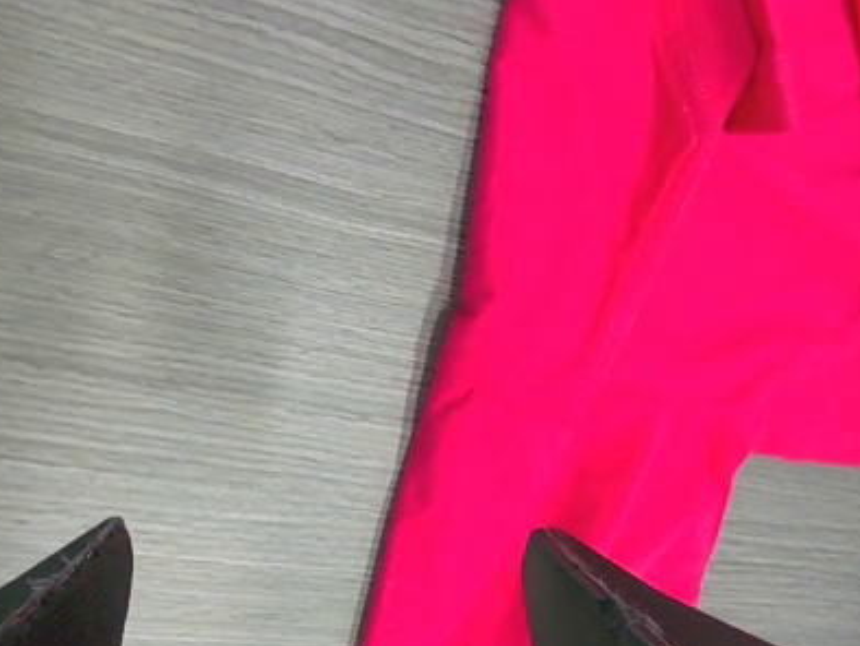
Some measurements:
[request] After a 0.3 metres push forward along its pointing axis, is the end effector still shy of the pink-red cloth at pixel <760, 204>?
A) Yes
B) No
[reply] B
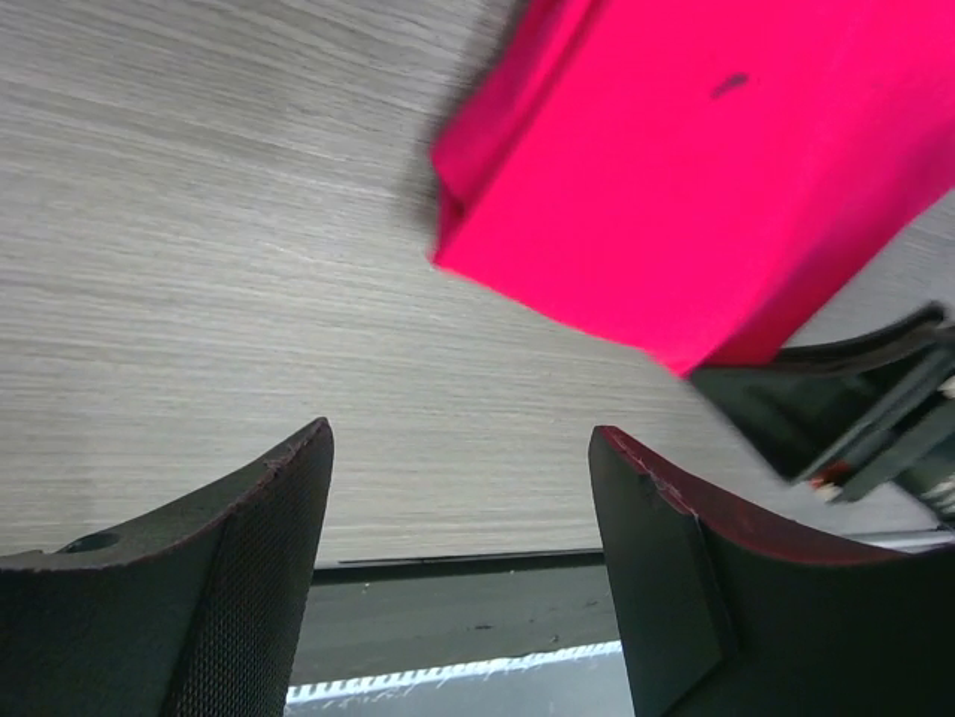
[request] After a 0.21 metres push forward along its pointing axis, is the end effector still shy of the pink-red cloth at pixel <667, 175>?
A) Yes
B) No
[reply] B
